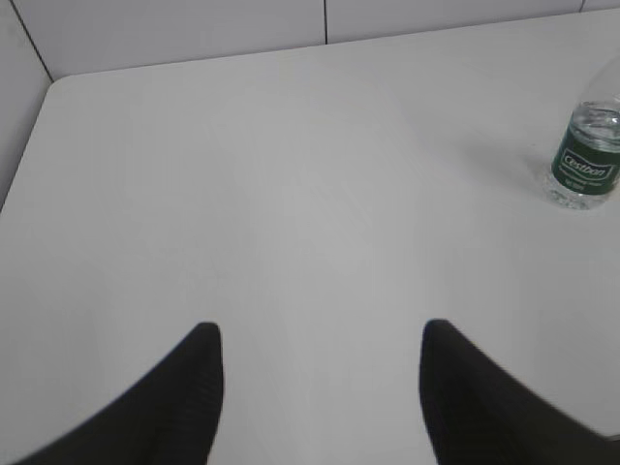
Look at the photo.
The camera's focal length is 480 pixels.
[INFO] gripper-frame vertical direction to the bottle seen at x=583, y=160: down
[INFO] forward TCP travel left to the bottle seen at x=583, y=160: 31.4 centimeters
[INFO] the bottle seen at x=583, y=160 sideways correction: right by 23.6 centimeters
